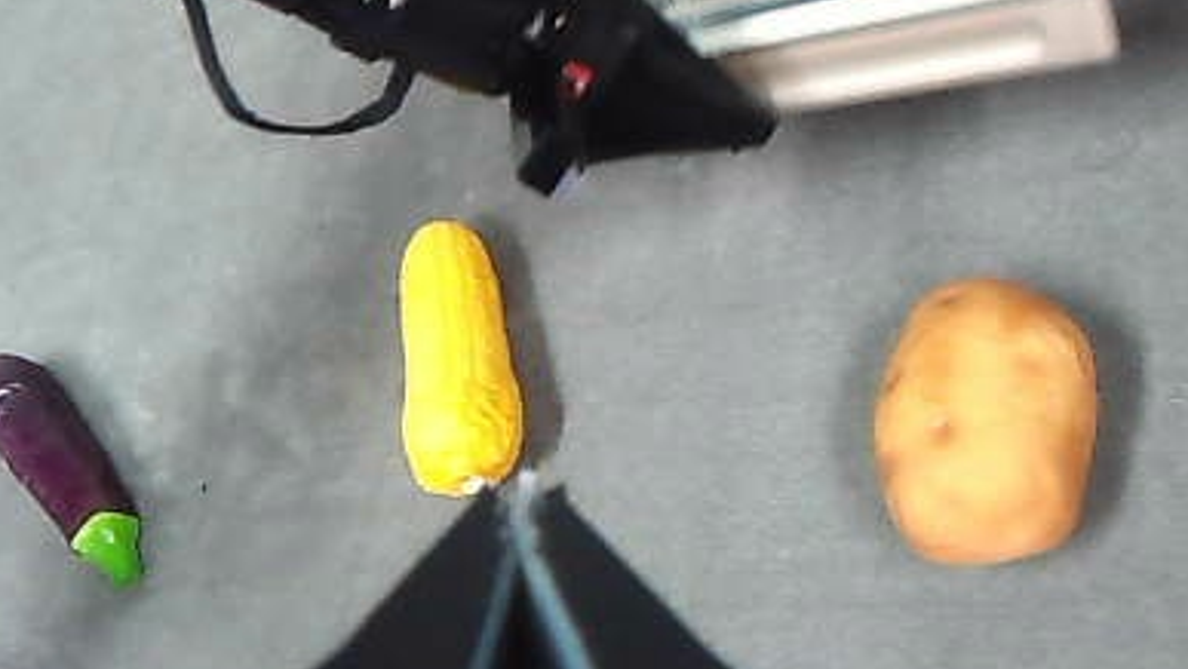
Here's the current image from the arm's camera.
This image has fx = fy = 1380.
Considering the gripper fingers open to 40 mm, is the potato at (986,409) too wide to fit between them?
Answer: Yes.
In image coordinates, is the corn at (462,394) located right or left of the small eggplant at (10,400)?
Answer: right
To get to the potato at (986,409), must the small eggplant at (10,400) move right or left in the picture?
Answer: right
Considering the gripper fingers open to 27 mm, is the corn at (462,394) too wide to fit between them?
Answer: Yes.
Seen from the camera, does the potato at (986,409) have to move closer or farther to get over to the small eggplant at (10,400)?
Answer: farther
